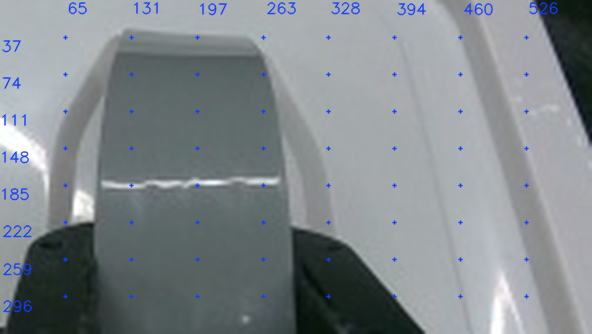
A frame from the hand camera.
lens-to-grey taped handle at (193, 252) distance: 92 millimeters
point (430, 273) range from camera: 196 millimeters
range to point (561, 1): 1794 millimeters
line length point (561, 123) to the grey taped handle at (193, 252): 157 millimeters
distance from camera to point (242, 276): 92 millimeters
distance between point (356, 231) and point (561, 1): 1718 millimeters
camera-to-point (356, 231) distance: 197 millimeters
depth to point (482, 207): 212 millimeters
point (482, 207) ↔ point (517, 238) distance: 11 millimeters
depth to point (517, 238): 209 millimeters
